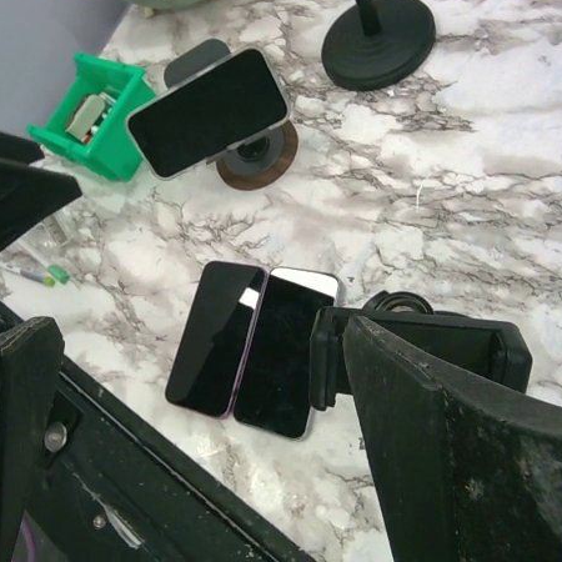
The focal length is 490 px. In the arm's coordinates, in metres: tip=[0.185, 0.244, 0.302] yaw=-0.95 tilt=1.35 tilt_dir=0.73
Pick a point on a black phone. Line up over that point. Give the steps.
Black phone: at (227, 105)
Spot straight below the gripper: (382, 435)
Gap right in the image ≈ -0.075 m
Gap up in the image ≈ 0.281 m
Image right, in the arm's axes = (cos(yaw), sin(yaw)) = (cos(-0.95), sin(-0.95)) = (0.582, -0.813)
Image up, in the arm's axes = (-sin(yaw), cos(yaw)) = (0.813, 0.582)
Move = gap right × image right + gap up × image up = -0.075 × (0.582, -0.813) + 0.281 × (0.813, 0.582) = (0.185, 0.225) m
Target = tip + move = (0.185, 0.244) + (0.185, 0.225) = (0.370, 0.469) m
Length of the move = √(0.185² + 0.225²) = 0.291 m
Lined up before the move (within 0.02 m)? 0.291 ≥ 0.02, so no
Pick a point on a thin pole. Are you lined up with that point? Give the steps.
Thin pole: at (369, 28)
Spot straight below the gripper: (382, 435)
Gap right in the image ≈ 0.054 m, after correcting for the viewing angle (in raw pixels, the point is left of the landing spot)
Gap up in the image ≈ 0.375 m
Image right, in the arm's axes = (cos(yaw), sin(yaw)) = (cos(-0.95), sin(-0.95)) = (0.582, -0.813)
Image up, in the arm's axes = (-sin(yaw), cos(yaw)) = (0.813, 0.582)
Move = gap right × image right + gap up × image up = 0.054 × (0.582, -0.813) + 0.375 × (0.813, 0.582) = (0.336, 0.174) m
Target = tip + move = (0.185, 0.244) + (0.336, 0.174) = (0.521, 0.418) m
Length of the move = √(0.336² + 0.174²) = 0.378 m
Lined up (within 0.02 m)? 0.378 ≥ 0.02, so no
